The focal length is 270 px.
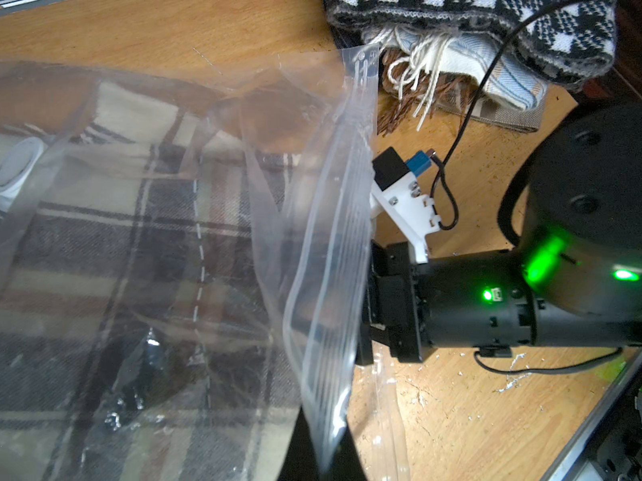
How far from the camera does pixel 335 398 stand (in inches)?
3.25

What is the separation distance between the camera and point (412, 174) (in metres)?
0.203

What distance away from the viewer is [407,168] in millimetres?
204

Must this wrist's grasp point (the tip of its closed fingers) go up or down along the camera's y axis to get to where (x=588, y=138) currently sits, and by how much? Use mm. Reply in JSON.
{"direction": "up", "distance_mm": 87}

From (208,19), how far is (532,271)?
0.425 meters

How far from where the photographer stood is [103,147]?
24.3cm

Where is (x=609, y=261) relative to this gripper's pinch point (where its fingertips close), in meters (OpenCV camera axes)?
(0.097, -0.044, -0.005)

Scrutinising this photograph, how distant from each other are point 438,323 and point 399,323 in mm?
24

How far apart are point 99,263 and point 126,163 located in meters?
0.090

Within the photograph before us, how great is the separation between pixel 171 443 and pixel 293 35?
434mm

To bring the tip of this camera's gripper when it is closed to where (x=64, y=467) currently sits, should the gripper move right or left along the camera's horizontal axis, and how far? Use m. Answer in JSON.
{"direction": "left", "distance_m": 0.160}

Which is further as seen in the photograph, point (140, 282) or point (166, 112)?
point (166, 112)

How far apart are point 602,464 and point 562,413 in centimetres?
4.8

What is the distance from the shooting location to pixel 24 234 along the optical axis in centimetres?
19.6

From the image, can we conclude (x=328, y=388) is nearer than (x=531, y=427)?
Yes

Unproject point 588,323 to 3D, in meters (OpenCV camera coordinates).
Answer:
(0.127, 0.037, 0.134)

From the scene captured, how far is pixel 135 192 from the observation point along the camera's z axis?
0.732 ft

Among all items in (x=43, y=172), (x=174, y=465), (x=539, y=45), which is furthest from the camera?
(x=539, y=45)

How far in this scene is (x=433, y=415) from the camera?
26.4 centimetres

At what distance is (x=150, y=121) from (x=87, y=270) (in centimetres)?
15.5

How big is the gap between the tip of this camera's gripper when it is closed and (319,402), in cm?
1.4

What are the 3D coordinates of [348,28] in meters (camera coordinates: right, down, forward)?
(0.031, -0.226, 0.307)

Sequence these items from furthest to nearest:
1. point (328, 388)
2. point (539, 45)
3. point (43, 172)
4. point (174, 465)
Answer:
1. point (539, 45)
2. point (43, 172)
3. point (174, 465)
4. point (328, 388)

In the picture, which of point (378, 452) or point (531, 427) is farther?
point (531, 427)

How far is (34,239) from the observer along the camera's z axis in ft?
0.644

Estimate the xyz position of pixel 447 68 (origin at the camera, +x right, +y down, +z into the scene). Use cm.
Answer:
(14.2, -18.2, 30.9)

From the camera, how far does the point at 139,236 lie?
21.2 cm
